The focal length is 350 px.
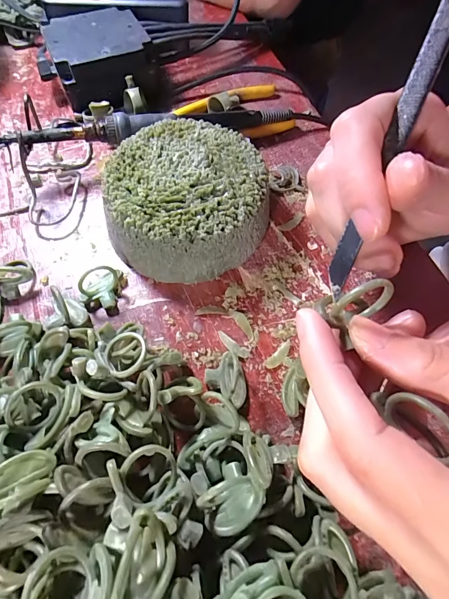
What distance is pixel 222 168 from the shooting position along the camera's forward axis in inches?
8.04

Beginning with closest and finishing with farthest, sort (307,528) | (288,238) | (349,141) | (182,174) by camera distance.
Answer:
(349,141) → (307,528) → (182,174) → (288,238)

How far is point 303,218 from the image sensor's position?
0.795 feet

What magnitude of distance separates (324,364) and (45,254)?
0.193 m

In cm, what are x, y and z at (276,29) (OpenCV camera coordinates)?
(5.5, -28.8, 33.3)

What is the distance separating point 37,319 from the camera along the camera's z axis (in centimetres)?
20.6

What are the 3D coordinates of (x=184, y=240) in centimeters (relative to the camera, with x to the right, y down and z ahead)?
(-2.2, -3.4, 18.7)

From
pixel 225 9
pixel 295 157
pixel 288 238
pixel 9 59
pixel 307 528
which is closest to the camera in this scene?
pixel 307 528

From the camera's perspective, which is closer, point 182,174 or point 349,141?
point 349,141

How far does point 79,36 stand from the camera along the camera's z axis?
0.248 metres

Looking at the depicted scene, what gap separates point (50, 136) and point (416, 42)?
1329 mm

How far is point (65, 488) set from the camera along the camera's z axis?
5.42 inches

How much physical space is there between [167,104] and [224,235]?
17.8 centimetres

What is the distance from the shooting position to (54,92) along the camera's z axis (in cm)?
29.2

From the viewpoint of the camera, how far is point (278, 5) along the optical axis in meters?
0.340

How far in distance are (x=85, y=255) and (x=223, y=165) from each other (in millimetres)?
109

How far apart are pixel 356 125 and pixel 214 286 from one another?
126mm

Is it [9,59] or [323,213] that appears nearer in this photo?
[323,213]

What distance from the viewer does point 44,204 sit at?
0.789 feet

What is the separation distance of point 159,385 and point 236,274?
0.265ft

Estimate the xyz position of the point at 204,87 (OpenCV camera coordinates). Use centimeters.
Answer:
(-1.9, -20.0, 30.0)

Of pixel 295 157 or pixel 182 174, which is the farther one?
pixel 295 157

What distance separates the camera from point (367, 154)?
117 mm
